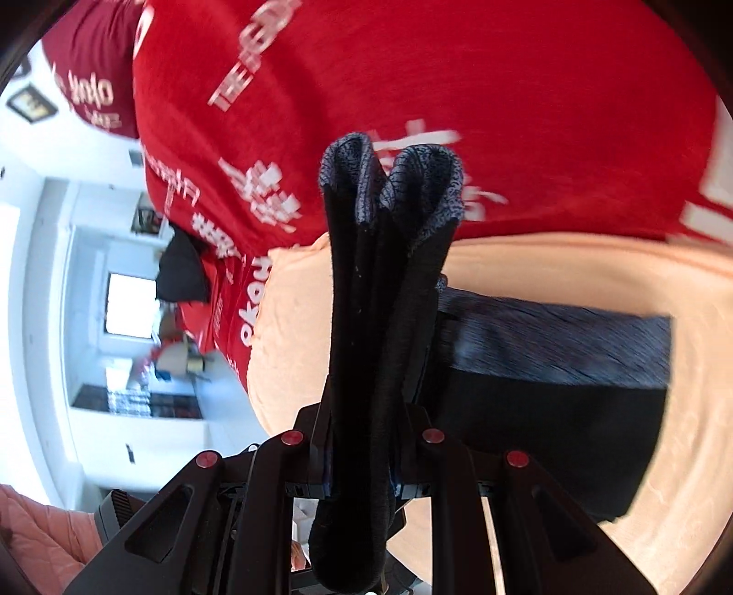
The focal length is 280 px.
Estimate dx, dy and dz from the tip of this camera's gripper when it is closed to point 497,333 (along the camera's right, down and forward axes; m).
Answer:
(0.114, -0.016, 0.087)

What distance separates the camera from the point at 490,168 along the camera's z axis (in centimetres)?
20.7

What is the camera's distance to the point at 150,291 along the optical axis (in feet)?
11.387

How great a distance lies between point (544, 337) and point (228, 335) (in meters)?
1.072

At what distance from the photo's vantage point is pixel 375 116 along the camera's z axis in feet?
0.750

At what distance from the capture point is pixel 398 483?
0.224 ft

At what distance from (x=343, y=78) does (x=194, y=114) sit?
0.996 feet

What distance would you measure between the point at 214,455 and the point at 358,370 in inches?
2.01

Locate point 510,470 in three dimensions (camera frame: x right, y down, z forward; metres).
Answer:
(0.040, 0.043, 0.058)

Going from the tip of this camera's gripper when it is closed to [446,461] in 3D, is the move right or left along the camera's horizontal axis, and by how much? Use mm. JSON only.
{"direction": "right", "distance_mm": 23}

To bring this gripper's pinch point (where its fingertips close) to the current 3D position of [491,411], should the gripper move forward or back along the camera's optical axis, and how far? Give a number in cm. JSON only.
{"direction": "forward", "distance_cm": 8.4}

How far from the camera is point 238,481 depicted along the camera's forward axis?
0.064 meters

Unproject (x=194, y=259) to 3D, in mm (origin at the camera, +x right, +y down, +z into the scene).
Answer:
(-889, -267, 1304)

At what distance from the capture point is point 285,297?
662 millimetres

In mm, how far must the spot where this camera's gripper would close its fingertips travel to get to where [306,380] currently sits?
436

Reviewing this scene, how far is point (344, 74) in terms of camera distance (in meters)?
0.199

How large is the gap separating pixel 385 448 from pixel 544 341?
18.1cm

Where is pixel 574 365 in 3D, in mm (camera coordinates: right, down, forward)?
(172, 45, 176)

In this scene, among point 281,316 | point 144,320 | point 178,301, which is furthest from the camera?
point 144,320

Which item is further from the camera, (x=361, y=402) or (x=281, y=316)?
(x=281, y=316)

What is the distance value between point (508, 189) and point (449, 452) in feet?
0.797

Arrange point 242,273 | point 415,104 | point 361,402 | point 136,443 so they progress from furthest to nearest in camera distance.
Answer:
point 136,443 > point 242,273 > point 415,104 > point 361,402

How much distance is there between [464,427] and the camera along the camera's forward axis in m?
0.223

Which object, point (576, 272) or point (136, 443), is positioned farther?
point (136, 443)

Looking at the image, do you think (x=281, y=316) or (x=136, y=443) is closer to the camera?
(x=281, y=316)

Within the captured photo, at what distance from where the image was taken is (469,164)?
0.216m
